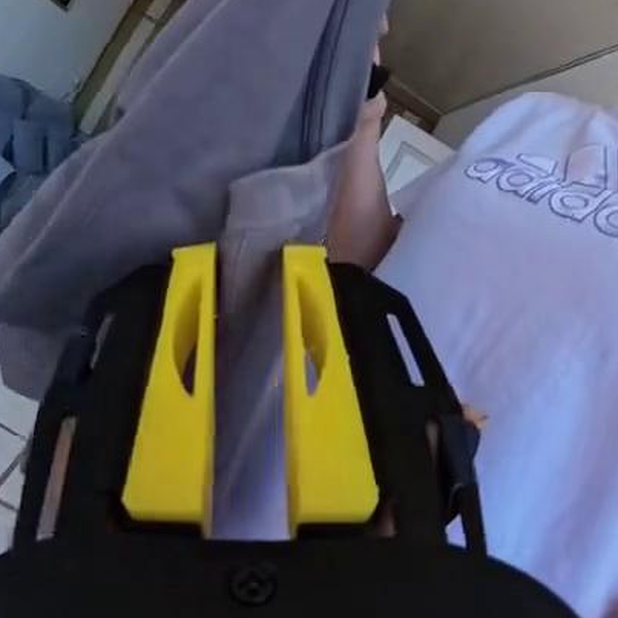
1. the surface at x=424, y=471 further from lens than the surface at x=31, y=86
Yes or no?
no
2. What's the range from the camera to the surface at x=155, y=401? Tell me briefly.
0.08 meters from the camera.
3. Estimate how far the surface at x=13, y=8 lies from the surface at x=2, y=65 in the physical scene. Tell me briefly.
Around 0.47 meters, point to point.
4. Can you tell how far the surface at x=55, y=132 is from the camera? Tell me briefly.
Roughly 3.01 meters from the viewpoint.
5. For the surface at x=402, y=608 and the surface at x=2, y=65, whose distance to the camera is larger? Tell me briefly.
Farther: the surface at x=2, y=65
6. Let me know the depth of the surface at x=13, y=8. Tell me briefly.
Its depth is about 2.07 meters.
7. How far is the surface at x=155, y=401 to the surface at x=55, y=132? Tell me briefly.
About 3.91 meters, straight-line.
